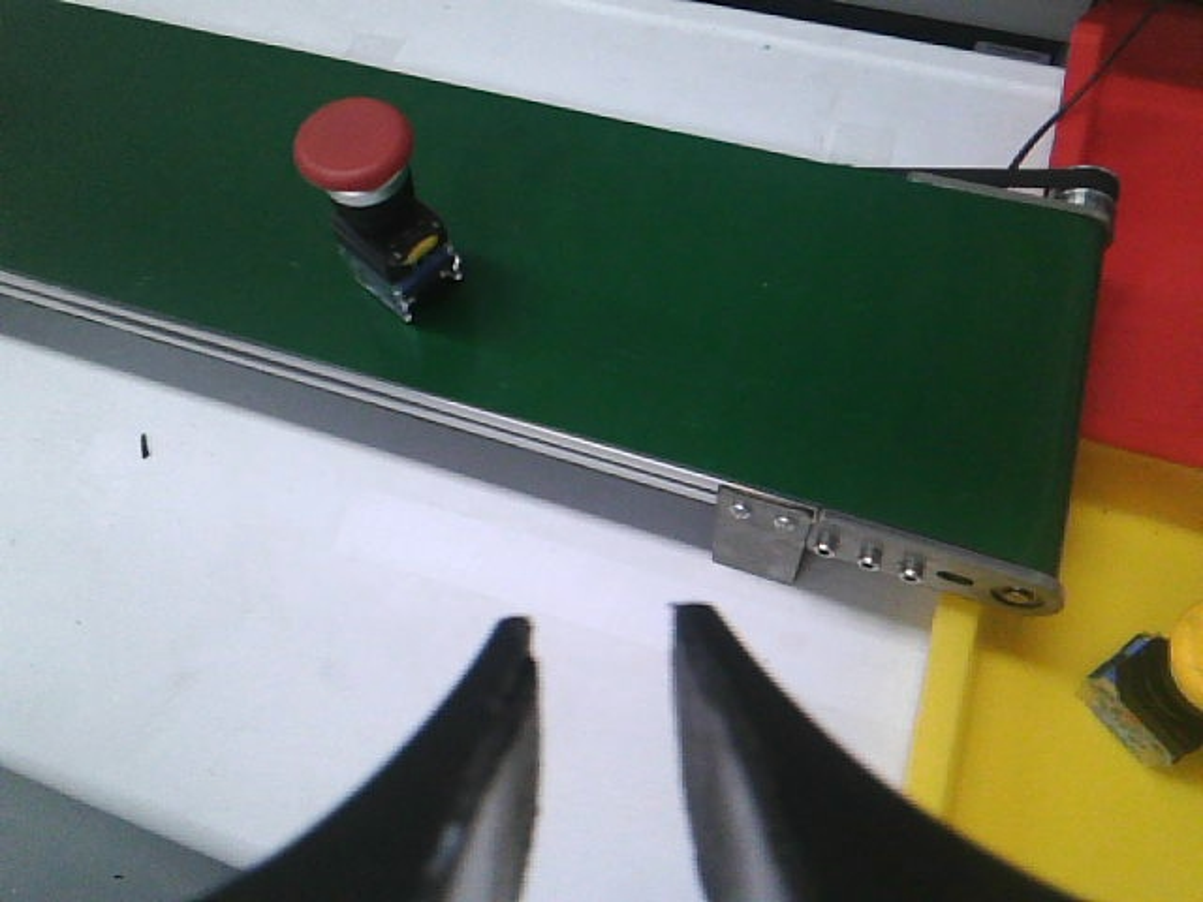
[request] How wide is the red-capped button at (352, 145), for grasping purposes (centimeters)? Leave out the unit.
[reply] 3.7
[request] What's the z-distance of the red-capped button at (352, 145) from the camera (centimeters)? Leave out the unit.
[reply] 29.3
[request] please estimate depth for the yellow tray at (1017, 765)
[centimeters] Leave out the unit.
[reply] 33.3
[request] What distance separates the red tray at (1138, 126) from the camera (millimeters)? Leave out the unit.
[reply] 469
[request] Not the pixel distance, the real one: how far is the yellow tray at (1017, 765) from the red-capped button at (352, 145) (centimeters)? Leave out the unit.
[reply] 31.1
